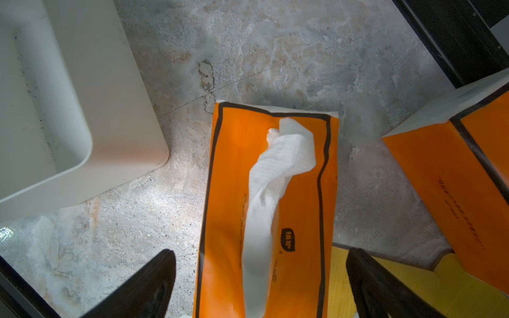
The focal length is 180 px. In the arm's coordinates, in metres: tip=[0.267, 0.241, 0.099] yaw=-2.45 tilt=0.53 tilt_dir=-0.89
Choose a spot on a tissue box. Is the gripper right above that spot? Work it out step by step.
Tissue box: at (448, 146)
Spot straight below the gripper: (259, 213)
Offset right in the image: about 0.135 m
Offset up in the image: about 0.061 m
Image right, in the arm's axes = (cos(yaw), sin(yaw)) = (cos(-2.45), sin(-2.45)) = (-0.770, -0.638)
Image up, in the arm's axes = (-sin(yaw), cos(yaw)) = (0.638, -0.770)
Move = offset right * image right + offset up * image up = 0.135 * (-0.770, -0.638) + 0.061 * (0.638, -0.770) = (-0.065, -0.133) m
Target = tip + move = (0.267, 0.241) + (-0.065, -0.133) = (0.202, 0.108) m
Distance to move = sqrt((-0.065)^2 + (-0.133)^2) = 0.148 m
Lined up (within 0.02 m)? 0.148 >= 0.02, so no
